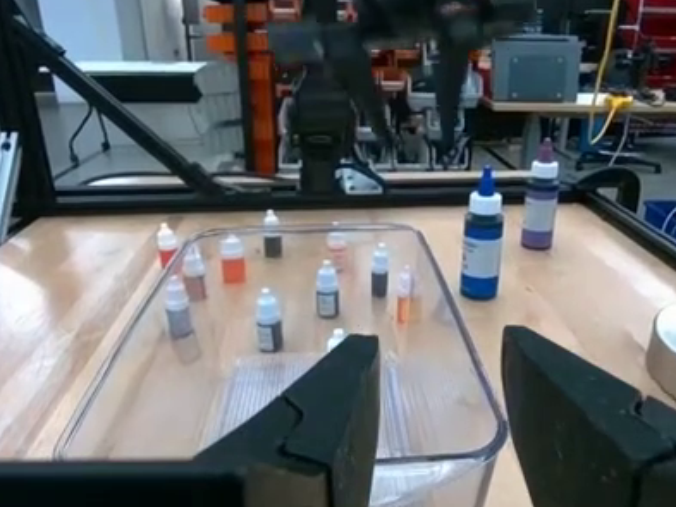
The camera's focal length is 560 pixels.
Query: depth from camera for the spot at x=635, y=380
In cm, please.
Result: 37.1 centimeters
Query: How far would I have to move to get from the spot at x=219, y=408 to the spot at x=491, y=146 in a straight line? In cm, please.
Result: 260.4 centimeters
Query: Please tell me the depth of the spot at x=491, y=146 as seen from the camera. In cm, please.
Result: 273.6 centimeters
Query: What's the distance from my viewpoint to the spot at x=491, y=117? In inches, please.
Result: 96.3 inches
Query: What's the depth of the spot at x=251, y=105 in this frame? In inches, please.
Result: 101.4 inches
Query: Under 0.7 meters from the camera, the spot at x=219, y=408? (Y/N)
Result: Y
